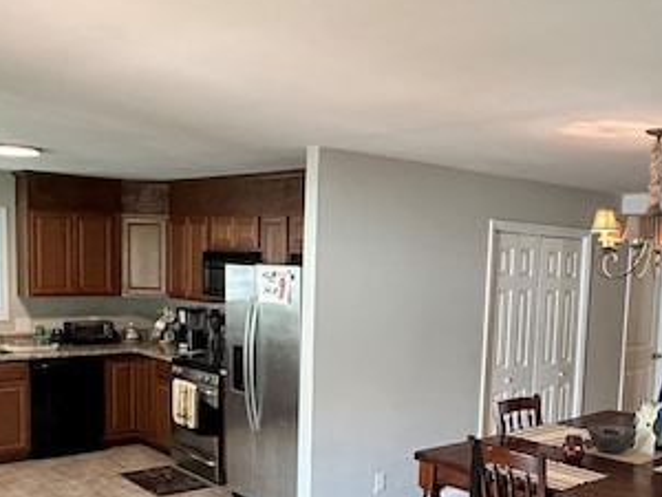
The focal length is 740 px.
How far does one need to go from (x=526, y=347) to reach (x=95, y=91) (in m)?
3.77

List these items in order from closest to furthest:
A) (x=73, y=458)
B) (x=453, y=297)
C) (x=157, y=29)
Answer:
1. (x=157, y=29)
2. (x=453, y=297)
3. (x=73, y=458)

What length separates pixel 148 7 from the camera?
2.07 m

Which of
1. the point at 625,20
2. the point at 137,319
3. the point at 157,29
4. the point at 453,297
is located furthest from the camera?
the point at 137,319

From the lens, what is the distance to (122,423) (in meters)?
6.72

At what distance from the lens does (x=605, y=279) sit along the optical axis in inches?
248

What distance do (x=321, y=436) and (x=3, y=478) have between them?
287cm

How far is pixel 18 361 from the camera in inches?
244

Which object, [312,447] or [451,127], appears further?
[312,447]

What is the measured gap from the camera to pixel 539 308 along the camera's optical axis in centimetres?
575

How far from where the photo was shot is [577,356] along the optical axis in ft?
20.0

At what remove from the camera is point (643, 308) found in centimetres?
709

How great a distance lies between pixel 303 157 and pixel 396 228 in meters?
0.81

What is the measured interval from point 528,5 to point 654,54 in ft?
1.87

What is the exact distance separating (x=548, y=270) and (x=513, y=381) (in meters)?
0.95

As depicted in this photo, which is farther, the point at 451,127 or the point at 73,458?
the point at 73,458

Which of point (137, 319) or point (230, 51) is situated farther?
point (137, 319)

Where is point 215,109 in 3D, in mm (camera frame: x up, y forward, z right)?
(589, 3405, -489)

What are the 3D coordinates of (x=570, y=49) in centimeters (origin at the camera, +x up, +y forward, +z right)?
(57, 220, 71)

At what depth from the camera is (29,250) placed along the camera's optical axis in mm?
6625

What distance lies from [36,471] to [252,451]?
201 centimetres

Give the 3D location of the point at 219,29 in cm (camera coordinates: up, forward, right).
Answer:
(60, 223, -30)

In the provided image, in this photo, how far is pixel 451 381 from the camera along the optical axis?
5067mm
